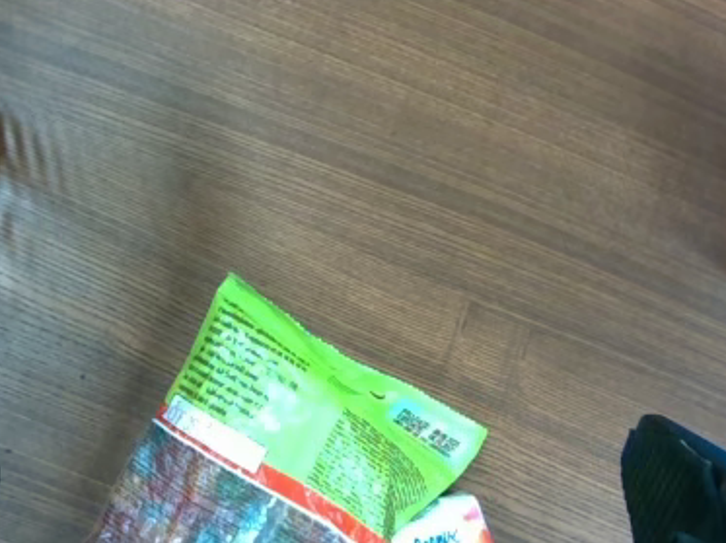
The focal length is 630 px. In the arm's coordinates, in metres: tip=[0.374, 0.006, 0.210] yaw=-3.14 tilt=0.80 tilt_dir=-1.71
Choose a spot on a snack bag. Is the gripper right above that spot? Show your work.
Snack bag: pixel (300, 452)
Going straight down, the gripper lands at: (245, 449)
Error right in the picture ~ 0.024 m
Error up in the picture ~ -0.001 m
Picture right, in the arm's axes = (cos(yaw), sin(yaw)) = (cos(-3.14), sin(-3.14)) = (-1.000, -0.002)
Picture up, in the arm's axes = (-sin(yaw), cos(yaw)) = (0.002, -1.000)
Move = error right * picture right + error up * picture up = 0.024 * (-1.000, -0.002) + (-0.001) * (0.002, -1.000) = (-0.024, 0.001) m
New position = tip + move = (0.374, 0.006) + (-0.024, 0.001) = (0.350, 0.007) m
Length of the move = sqrt((-0.024)**2 + 0.001**2) = 0.024 m
Lined up (within 0.02 m)? 0.024 >= 0.02, so no
